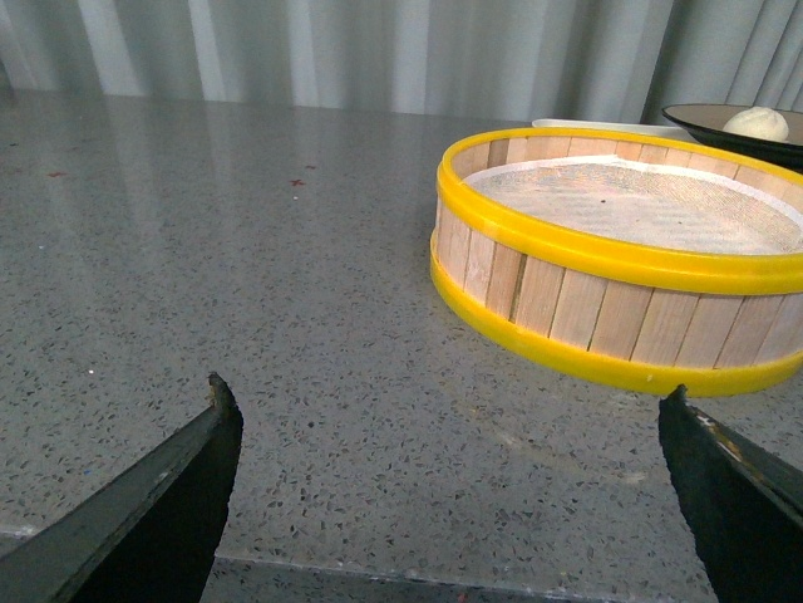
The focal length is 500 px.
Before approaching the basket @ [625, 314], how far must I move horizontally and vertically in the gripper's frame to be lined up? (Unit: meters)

0.084 to the right, 0.036 down

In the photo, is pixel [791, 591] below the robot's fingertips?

yes

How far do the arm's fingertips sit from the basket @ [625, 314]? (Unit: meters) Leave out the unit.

0.136

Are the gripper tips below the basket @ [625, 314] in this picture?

yes

